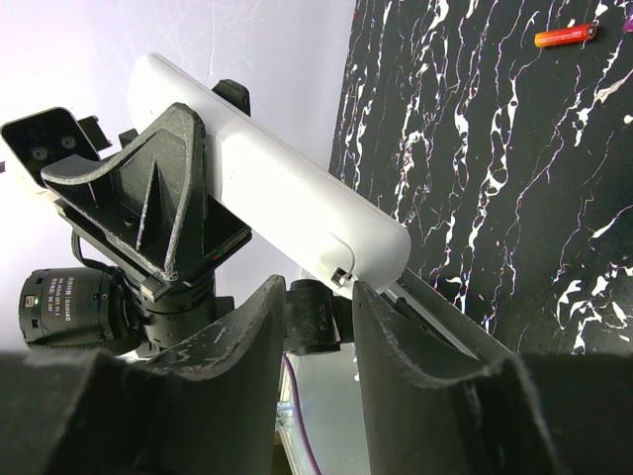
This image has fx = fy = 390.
1. Which side of the fingers is the orange-tipped battery on, and how far over? Tell me briefly.
184 mm right to line up with the orange-tipped battery.
2. find the forward offset of the orange-tipped battery from the fingertips along the approach axis
Tell me briefly.
Around 203 mm to go.
